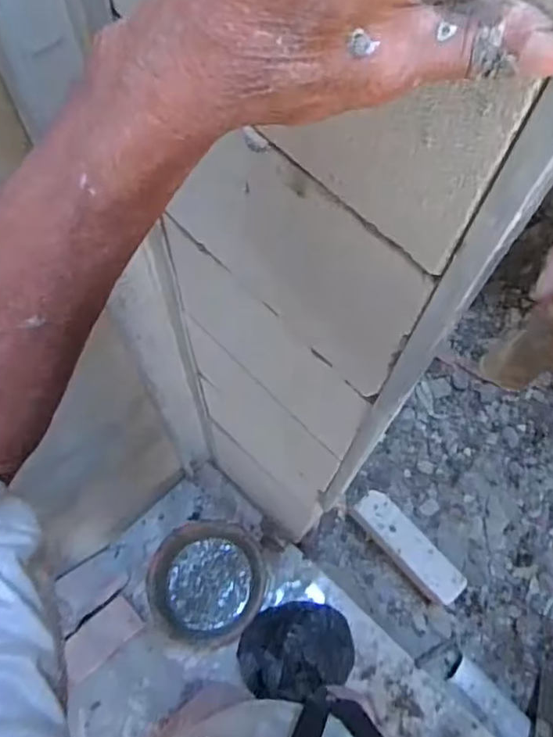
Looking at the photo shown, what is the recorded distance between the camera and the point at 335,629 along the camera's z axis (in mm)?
1286

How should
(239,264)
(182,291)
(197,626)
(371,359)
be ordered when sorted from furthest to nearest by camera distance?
1. (197,626)
2. (182,291)
3. (239,264)
4. (371,359)

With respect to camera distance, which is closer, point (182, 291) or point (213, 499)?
point (182, 291)

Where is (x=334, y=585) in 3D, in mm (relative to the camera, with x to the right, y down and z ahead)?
(138, 514, 1428)

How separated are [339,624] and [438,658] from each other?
306mm

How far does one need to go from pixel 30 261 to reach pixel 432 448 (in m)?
1.53

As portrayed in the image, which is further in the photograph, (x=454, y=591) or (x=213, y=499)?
(x=213, y=499)

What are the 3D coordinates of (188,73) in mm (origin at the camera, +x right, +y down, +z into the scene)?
(-27, -91, 182)

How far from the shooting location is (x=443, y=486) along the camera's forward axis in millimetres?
1604

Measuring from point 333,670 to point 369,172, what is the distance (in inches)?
47.48

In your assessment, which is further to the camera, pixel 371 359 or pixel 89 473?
pixel 89 473

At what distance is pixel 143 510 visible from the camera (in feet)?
4.74

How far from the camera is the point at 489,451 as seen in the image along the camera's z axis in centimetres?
164.5

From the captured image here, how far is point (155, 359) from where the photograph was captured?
87.5 centimetres

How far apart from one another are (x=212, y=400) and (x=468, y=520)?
2.921 feet

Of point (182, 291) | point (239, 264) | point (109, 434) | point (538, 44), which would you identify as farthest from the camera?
point (109, 434)

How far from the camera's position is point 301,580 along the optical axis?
4.647 feet

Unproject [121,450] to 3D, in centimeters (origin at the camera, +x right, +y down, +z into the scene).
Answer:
(-27.0, 14.2, 105.1)

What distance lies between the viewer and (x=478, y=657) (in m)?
1.48

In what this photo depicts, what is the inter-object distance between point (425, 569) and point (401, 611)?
21.7 cm

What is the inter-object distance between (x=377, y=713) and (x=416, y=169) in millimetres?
1328

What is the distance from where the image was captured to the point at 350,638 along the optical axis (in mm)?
1349

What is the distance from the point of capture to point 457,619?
1.47 metres
